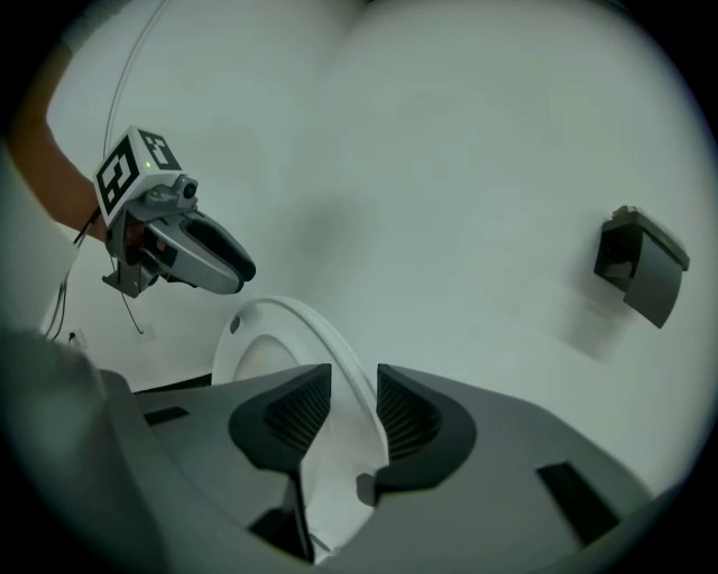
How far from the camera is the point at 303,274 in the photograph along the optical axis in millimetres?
622

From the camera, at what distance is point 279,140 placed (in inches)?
22.74

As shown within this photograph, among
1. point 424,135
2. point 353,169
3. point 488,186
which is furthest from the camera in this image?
point 353,169

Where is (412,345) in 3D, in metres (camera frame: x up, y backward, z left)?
(-0.147, -0.381, -0.131)

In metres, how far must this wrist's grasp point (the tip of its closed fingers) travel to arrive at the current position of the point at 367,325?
0.356

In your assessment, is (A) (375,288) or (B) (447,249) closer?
(B) (447,249)

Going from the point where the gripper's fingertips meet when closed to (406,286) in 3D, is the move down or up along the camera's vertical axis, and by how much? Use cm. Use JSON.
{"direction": "up", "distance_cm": 4.9}

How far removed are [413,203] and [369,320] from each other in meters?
0.314

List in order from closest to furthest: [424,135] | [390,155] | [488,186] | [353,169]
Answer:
[488,186]
[424,135]
[390,155]
[353,169]

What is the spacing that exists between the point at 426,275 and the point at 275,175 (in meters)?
0.762

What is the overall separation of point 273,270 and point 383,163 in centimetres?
66.1

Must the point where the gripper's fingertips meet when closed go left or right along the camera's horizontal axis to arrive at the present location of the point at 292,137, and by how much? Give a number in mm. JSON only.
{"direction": "left", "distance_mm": 296}

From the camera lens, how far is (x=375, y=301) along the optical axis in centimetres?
43.7

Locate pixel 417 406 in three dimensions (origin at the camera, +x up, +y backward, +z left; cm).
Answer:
(-5.7, -6.6, -2.8)

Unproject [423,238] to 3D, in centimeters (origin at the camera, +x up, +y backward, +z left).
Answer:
(10.2, -35.1, -14.5)

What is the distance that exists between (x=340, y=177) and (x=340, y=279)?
328mm

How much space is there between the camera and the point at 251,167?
550 millimetres

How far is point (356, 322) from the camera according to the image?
479 millimetres

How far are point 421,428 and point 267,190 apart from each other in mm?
877

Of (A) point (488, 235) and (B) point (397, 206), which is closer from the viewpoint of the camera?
(A) point (488, 235)

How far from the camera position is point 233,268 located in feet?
0.458

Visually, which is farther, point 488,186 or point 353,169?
point 353,169

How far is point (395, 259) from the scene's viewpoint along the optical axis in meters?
0.396

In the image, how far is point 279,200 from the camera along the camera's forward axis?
72.1 centimetres

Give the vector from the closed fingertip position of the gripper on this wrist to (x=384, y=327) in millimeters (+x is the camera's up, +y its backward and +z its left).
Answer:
(-59, -318, -76)

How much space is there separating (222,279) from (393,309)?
0.355m

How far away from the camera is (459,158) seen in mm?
281
